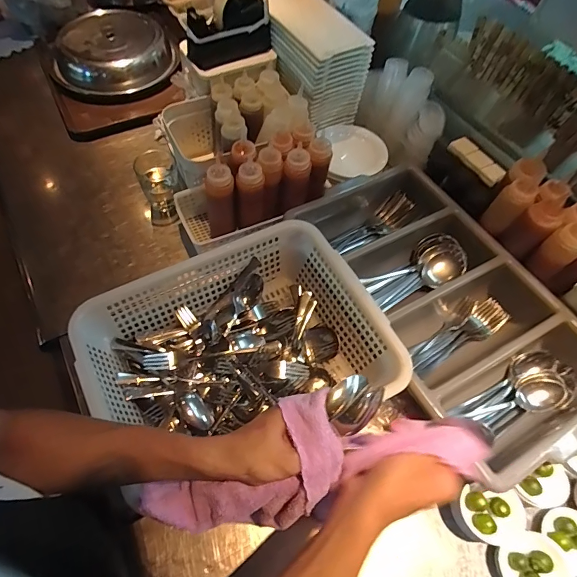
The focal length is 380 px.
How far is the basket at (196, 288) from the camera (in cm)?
55.6
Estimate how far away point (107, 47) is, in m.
0.91
